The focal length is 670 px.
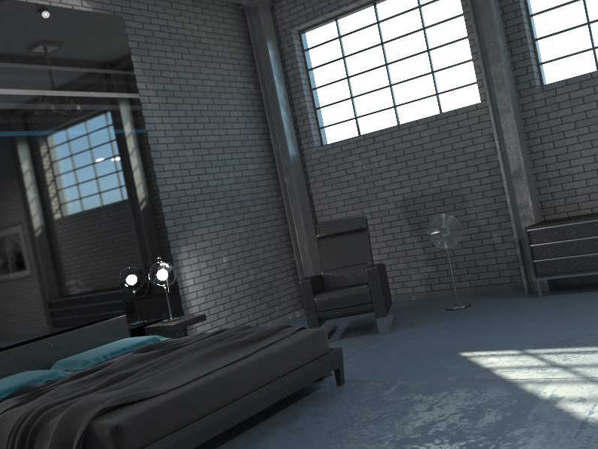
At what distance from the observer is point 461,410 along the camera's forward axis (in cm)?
363

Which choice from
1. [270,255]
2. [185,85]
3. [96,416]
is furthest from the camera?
[270,255]

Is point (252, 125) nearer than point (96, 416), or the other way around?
point (96, 416)

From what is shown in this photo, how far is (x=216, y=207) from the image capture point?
750cm

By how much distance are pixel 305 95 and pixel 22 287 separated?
4232 mm

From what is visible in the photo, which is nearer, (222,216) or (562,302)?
(562,302)

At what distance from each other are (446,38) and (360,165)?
5.72 ft

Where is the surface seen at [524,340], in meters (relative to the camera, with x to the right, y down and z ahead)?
(1.65, 0.85, 4.84)

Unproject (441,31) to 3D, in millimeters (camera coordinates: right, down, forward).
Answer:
(1575, -2134, 7311)

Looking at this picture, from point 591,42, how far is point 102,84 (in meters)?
4.72

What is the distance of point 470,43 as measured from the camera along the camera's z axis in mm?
6928

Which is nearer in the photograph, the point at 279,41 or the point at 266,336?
the point at 266,336

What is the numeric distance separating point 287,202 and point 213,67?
6.07 feet

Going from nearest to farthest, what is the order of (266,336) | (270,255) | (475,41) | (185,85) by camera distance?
(266,336), (475,41), (185,85), (270,255)

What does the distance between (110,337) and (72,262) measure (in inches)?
28.5

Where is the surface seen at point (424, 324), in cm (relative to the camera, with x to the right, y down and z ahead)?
(117, 93, 616)

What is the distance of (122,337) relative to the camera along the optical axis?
593 centimetres

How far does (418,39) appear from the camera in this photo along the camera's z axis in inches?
295

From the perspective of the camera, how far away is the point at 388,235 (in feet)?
25.7

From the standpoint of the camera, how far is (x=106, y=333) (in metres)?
5.82

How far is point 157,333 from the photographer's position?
6222mm

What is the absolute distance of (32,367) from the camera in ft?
17.2

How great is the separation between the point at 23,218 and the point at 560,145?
4.98 metres
